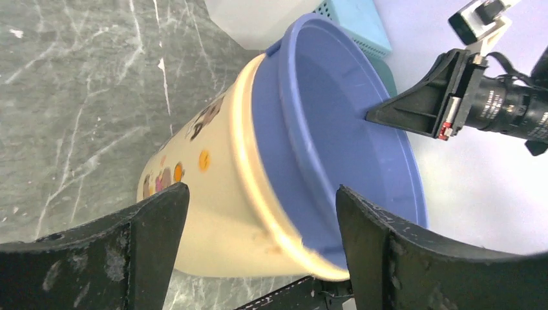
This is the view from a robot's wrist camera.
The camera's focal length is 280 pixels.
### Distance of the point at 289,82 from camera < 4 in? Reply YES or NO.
NO

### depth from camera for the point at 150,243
About 4.0 in.

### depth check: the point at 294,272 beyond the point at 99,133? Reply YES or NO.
NO

